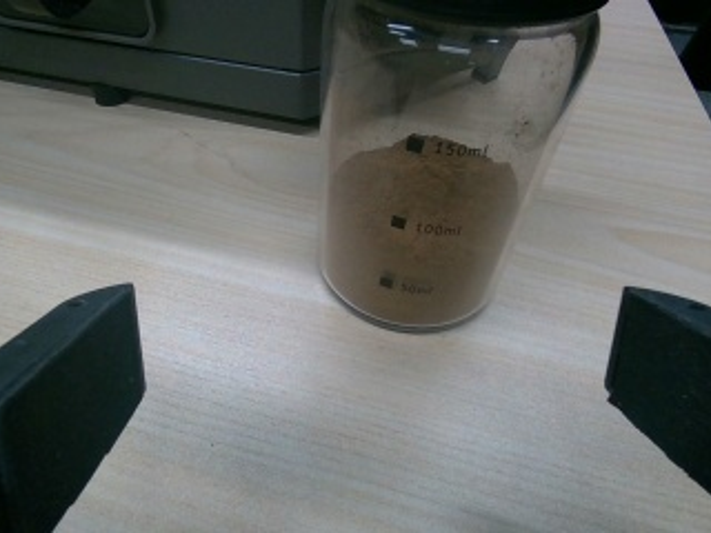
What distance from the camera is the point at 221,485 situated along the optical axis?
0.121 m

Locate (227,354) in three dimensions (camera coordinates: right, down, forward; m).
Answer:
(-0.039, 0.027, 0.147)

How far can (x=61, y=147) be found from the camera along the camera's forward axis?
0.211m

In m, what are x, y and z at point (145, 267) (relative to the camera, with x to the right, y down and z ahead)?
(-0.075, 0.000, 0.168)

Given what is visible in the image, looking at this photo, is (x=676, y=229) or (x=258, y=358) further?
(x=676, y=229)

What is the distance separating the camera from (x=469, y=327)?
0.161 m

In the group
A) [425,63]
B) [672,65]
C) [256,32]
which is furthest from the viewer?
[672,65]

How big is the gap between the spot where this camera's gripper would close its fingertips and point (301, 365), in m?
0.046

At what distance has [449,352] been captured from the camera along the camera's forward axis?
15.4 centimetres

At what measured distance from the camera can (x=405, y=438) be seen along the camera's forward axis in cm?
13.4

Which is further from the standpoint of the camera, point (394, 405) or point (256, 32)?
point (256, 32)

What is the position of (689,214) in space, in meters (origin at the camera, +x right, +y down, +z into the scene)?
(0.142, -0.022, 0.212)

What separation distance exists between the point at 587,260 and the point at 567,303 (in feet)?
0.086

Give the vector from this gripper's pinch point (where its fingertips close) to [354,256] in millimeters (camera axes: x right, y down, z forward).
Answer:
(-3, -9, 33)

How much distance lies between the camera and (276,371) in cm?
14.4

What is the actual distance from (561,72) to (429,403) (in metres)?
0.092

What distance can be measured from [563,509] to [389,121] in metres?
0.107

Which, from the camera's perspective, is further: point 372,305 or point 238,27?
point 238,27

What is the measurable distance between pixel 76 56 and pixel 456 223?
20.9cm

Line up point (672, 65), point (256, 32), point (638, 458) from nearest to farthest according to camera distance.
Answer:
1. point (638, 458)
2. point (256, 32)
3. point (672, 65)

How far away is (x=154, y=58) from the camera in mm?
217

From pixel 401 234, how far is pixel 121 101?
0.598 ft

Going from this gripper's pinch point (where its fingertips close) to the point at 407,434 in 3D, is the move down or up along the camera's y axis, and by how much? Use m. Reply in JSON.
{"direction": "down", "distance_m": 0.040}

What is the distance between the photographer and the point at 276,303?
162 millimetres

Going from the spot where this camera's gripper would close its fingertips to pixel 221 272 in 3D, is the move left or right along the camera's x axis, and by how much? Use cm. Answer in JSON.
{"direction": "left", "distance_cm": 5.0}

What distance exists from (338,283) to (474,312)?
4.5 cm

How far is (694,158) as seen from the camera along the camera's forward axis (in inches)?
9.61
